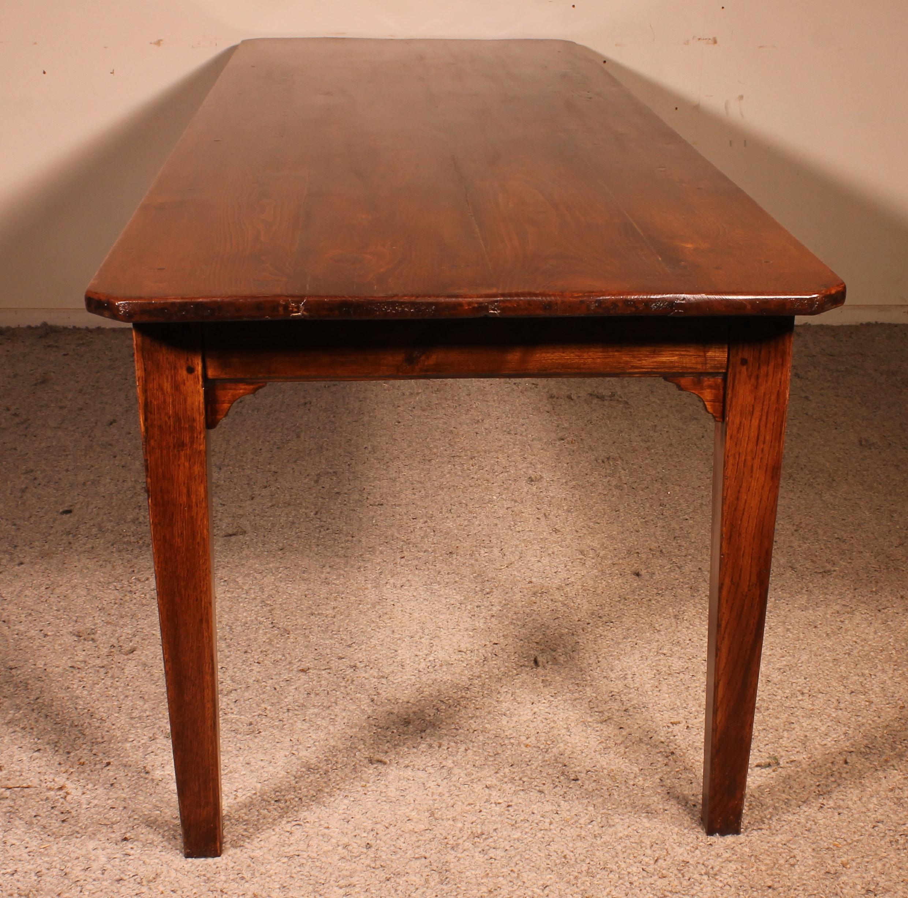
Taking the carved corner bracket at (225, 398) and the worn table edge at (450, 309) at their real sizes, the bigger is the worn table edge.
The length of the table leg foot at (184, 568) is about 0.66 m.
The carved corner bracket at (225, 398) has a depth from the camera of 1.85 m.
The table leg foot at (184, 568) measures 0.07 m across.
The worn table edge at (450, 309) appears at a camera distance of 1.74 m.
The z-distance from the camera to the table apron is 1.84 m.
